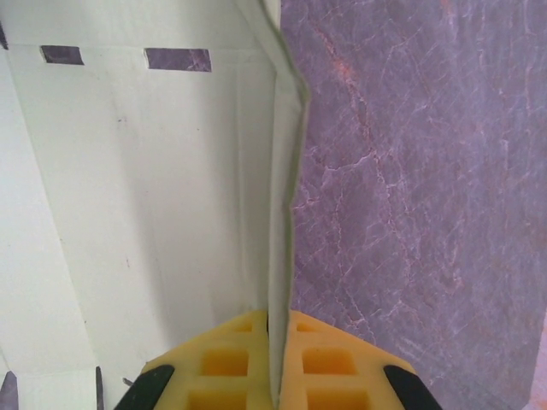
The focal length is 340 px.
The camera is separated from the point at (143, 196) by 0.162 meters.
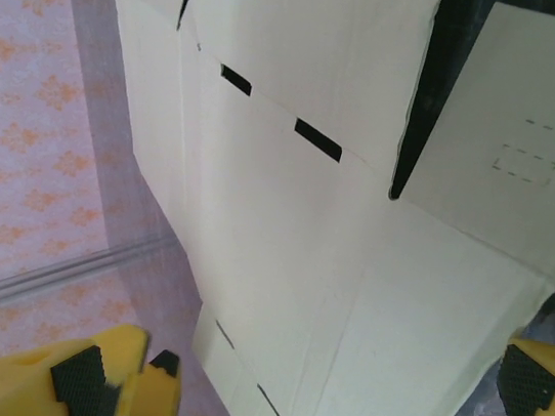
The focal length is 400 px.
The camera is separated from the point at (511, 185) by 0.091 meters.
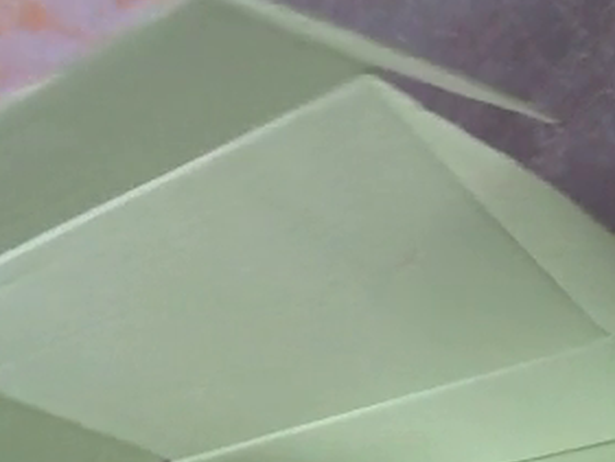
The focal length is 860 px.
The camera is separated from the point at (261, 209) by 0.152 meters.
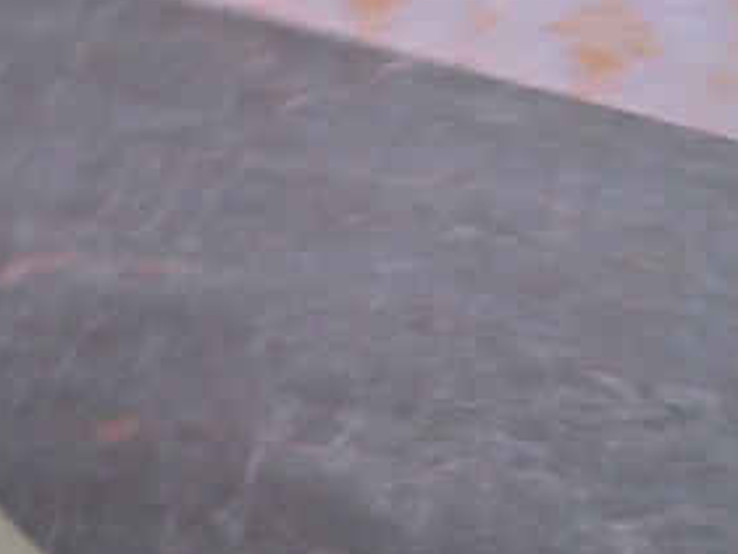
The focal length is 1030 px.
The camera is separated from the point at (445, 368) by 0.459 meters.
